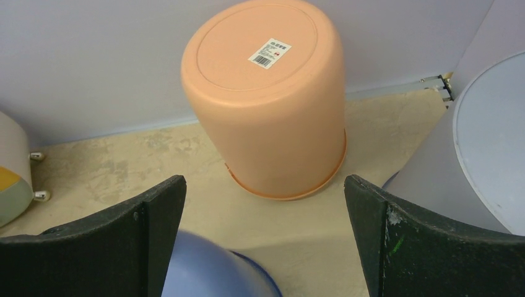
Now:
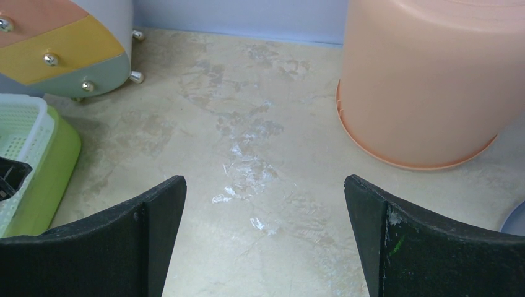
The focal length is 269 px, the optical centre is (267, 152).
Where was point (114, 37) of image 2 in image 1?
[5, 169]
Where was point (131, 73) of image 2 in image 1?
[35, 195]
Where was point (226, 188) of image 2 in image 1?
hidden
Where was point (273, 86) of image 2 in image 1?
[173, 166]
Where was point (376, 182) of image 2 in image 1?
[275, 218]
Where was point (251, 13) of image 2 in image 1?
[139, 111]
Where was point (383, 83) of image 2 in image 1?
[231, 147]
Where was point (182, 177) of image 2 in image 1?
on the gripper
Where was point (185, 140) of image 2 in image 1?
hidden
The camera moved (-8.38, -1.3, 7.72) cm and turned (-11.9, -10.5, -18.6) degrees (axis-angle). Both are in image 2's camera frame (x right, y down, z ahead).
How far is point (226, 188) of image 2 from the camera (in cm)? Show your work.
In image 1: hidden, so can't triangulate
Estimated depth ≈ 44.5 cm
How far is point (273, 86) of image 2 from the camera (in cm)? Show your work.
In image 1: (173, 166)
Lens distortion: small
Without the rotation = (173, 166) rotated by (11.9, 10.5, 18.6) degrees = (233, 89)
Disparity in x = 233 - 273 = -40 px
Pixels from centre = 233 - 267 = -34 px
Depth = (focal length · move right - pixels from centre · move ahead) / disparity = (269 · (-8.38) - (-34) · 7.72) / (-40) = (-2254.22 - (-262.48)) / (-40) = -1991.74 / (-40) = 49.8 cm
